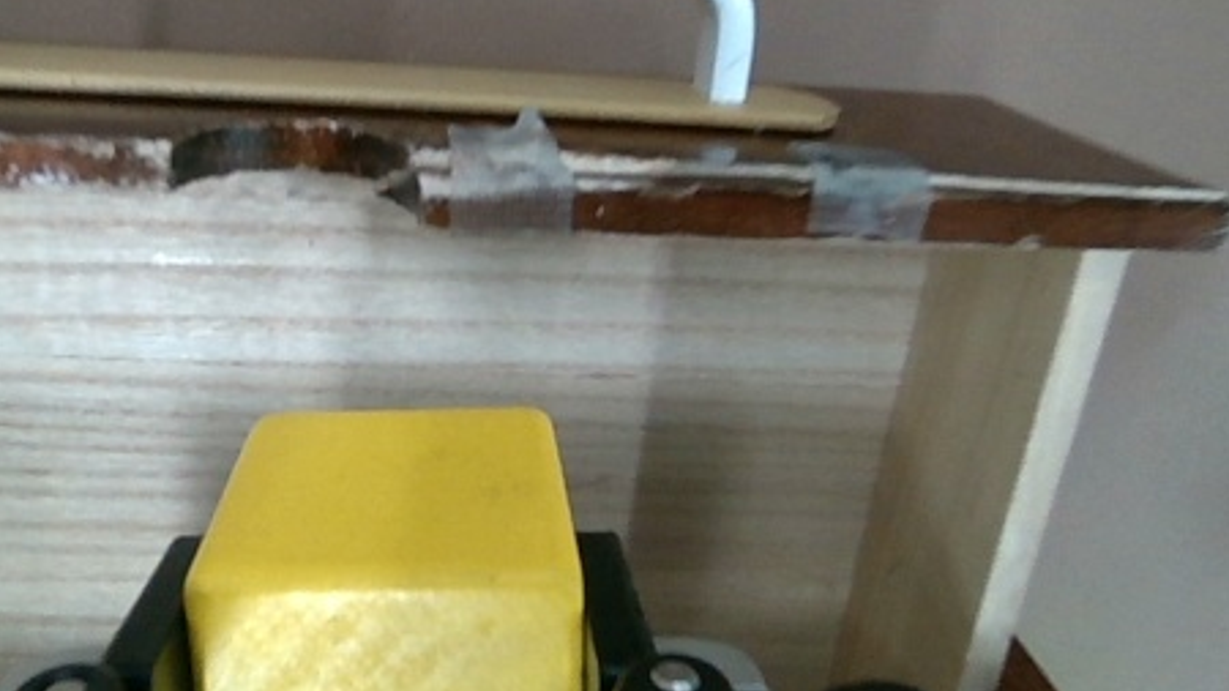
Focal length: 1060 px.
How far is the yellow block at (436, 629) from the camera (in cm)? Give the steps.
True size ≈ 4.6 cm
Endpoints: (192, 629), (583, 629)
Apparent size = 583 − 192 = 391 px
Depth = focal length × true size ÷ apparent size = 1060 × 4.6 ÷ 391 = 12.5 cm
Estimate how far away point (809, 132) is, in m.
0.195
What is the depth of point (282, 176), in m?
0.180
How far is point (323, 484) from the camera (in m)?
0.143
